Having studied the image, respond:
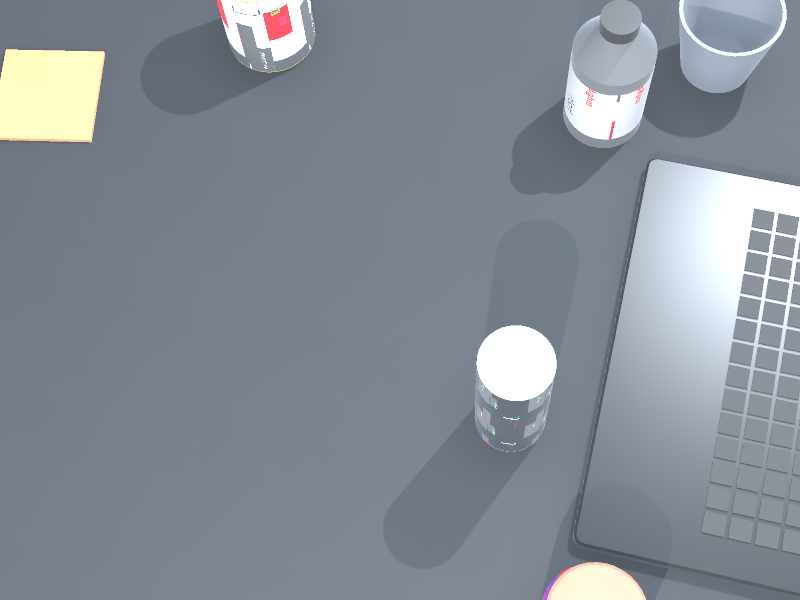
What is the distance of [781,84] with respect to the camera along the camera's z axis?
1.104 m

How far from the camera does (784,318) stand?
1016 mm

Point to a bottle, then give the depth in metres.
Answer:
(609, 76), 0.995 metres

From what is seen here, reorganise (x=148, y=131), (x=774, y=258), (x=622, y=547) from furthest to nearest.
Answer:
(x=148, y=131), (x=774, y=258), (x=622, y=547)

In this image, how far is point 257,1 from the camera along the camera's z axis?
1030 mm

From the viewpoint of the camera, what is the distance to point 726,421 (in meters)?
0.987

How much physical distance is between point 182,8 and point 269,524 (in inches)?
18.15

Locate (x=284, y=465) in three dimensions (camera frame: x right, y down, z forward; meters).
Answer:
(-0.087, 0.124, 1.002)

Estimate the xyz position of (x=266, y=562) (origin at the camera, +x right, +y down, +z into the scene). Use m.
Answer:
(-0.097, 0.192, 0.976)

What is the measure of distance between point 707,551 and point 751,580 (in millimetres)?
36

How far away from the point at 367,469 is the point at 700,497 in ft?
0.802

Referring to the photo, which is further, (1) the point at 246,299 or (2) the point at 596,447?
(1) the point at 246,299

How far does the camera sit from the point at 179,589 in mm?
971

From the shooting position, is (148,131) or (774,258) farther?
(148,131)

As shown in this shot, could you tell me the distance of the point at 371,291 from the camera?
105.1cm

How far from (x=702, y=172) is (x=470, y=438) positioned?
28.5 centimetres

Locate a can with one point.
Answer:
(513, 387)

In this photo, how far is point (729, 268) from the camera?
1.033 metres

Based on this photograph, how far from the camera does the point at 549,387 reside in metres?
0.887
